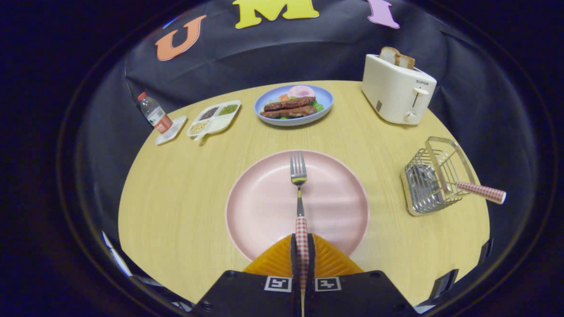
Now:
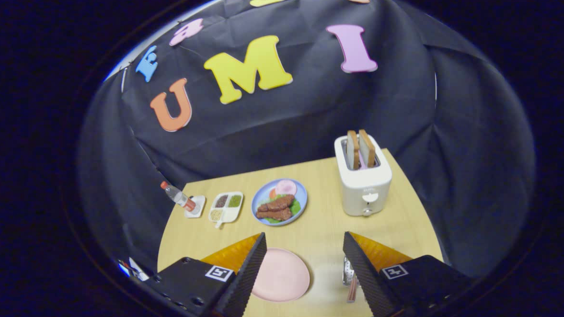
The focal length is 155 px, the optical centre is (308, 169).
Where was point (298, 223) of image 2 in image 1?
[323, 125]
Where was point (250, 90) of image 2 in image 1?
[272, 18]
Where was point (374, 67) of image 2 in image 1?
[397, 26]
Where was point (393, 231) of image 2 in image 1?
[434, 147]
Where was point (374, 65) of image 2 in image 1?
[396, 25]
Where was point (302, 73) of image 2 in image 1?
[329, 14]
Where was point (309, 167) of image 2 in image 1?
[325, 84]
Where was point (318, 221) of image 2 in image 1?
[349, 125]
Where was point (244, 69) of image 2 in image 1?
[273, 3]
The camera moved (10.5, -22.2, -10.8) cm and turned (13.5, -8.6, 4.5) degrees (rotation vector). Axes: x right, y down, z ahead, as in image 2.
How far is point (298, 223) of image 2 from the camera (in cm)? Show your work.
In image 1: (323, 125)
Lens distortion: too large to triangulate
Estimated depth ≈ 44.1 cm
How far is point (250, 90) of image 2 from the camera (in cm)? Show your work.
In image 1: (272, 18)
Lens distortion: too large to triangulate
Estimated depth ≈ 53.2 cm
